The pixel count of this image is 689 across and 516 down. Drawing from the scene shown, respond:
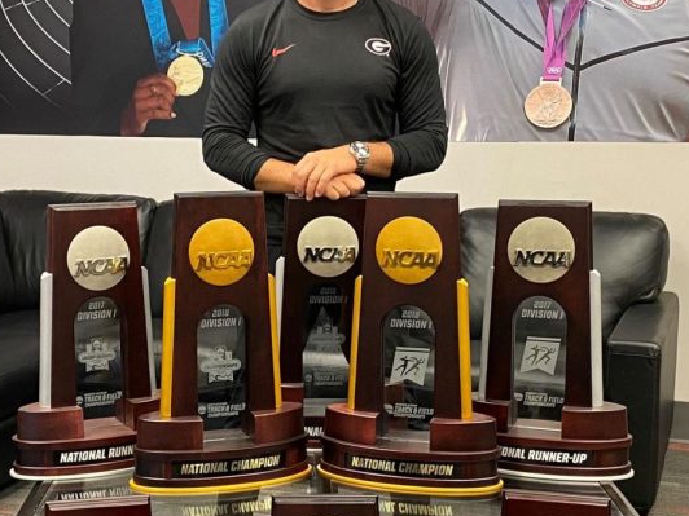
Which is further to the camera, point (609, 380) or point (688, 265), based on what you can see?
point (688, 265)

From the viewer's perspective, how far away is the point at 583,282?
6.21ft

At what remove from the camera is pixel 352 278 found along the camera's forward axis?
1993 mm

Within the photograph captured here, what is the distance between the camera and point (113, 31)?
4592 millimetres

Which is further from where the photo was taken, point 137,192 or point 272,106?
point 137,192

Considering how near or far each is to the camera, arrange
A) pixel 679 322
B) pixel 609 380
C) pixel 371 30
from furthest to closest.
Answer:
pixel 679 322
pixel 609 380
pixel 371 30

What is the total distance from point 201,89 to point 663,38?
1.76 meters

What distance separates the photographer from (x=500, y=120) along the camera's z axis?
4.20m

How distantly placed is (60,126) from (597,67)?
2.19 metres

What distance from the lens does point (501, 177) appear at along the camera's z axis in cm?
425

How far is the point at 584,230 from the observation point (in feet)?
6.18

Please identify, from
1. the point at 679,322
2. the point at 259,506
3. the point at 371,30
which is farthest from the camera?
the point at 679,322

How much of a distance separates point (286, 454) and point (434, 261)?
15.8 inches

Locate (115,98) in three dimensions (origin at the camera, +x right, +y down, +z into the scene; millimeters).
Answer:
(-927, -646, 4621)

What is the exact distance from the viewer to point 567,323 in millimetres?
1909

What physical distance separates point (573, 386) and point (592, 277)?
191 millimetres

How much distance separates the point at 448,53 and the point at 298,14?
73.2 inches

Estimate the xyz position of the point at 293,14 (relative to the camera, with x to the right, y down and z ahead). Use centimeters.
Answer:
(-11, -52, 244)

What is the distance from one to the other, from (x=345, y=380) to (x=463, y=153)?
2.32m

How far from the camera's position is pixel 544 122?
4157 millimetres

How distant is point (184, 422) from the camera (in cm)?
181

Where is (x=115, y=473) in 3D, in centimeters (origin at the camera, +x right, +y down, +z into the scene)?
(-39, 37, 193)

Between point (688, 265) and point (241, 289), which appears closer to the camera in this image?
point (241, 289)
